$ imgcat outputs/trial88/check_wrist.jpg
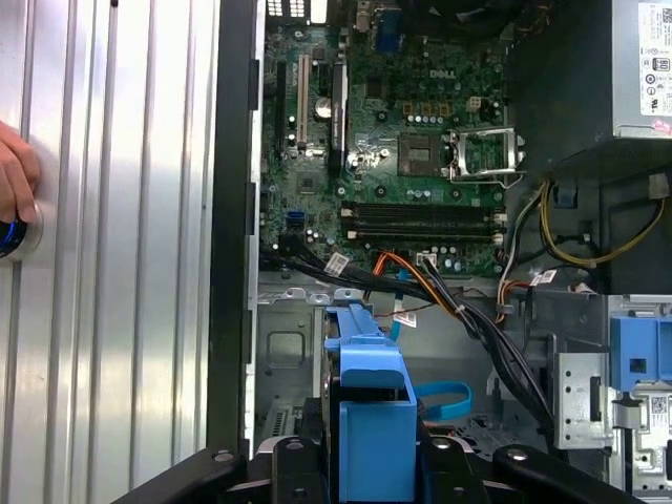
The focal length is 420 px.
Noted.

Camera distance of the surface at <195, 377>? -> Approximately 410 mm.
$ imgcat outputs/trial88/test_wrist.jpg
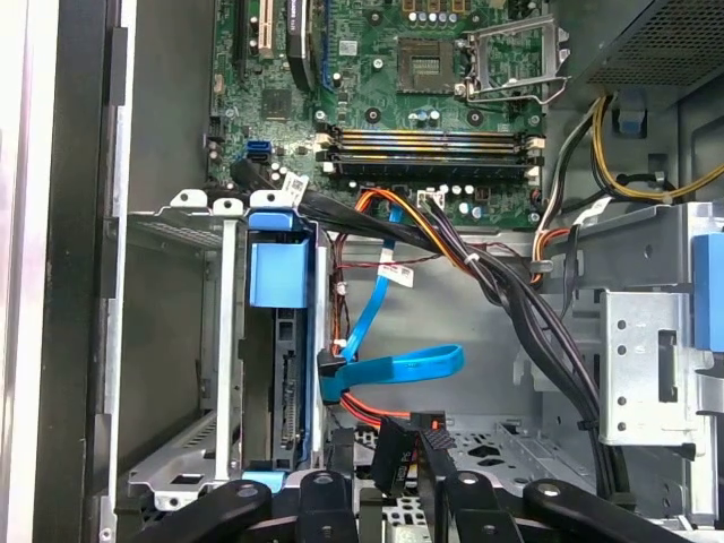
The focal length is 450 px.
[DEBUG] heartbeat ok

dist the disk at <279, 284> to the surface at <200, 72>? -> Approximately 206 mm.
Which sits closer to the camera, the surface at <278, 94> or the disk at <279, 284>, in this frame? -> The disk at <279, 284>.
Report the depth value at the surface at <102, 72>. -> Approximately 171 mm.
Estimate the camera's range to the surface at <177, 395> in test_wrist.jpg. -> Approximately 279 mm.
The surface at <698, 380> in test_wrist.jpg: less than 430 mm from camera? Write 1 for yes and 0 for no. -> 1
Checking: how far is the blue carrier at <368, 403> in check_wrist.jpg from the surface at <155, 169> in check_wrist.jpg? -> Approximately 377 mm.
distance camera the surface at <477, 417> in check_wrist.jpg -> Approximately 420 mm.
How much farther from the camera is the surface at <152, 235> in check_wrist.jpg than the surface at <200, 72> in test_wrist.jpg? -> 105 mm.
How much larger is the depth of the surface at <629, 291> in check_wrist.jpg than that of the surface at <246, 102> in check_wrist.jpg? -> Approximately 138 mm.
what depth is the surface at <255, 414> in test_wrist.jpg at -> Approximately 186 mm.
